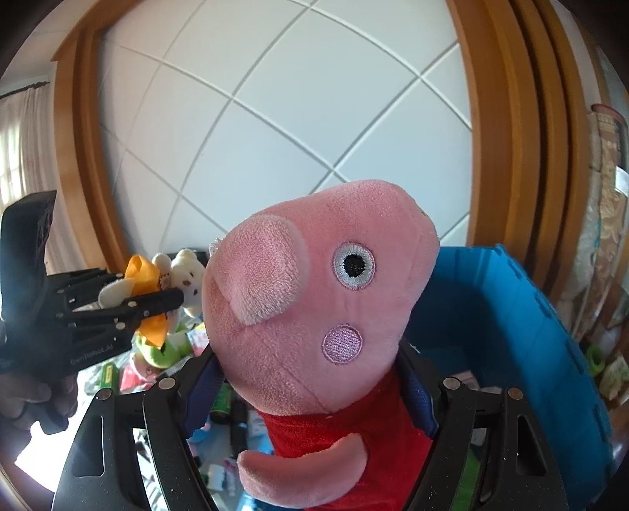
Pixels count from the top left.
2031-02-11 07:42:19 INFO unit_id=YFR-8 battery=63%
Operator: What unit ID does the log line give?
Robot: YFR-8
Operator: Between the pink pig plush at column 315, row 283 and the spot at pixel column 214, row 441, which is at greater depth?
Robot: The spot at pixel column 214, row 441.
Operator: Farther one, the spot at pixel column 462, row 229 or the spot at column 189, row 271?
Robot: The spot at pixel column 462, row 229 lies farther out.
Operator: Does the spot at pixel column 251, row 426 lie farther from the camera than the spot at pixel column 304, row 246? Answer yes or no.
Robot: yes
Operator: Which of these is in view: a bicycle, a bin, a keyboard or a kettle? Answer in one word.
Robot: Bin
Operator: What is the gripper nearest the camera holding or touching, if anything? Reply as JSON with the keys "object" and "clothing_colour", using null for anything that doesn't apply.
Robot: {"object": "pink pig plush", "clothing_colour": "red"}
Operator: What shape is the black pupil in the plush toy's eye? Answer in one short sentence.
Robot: The pupil is roughly round.
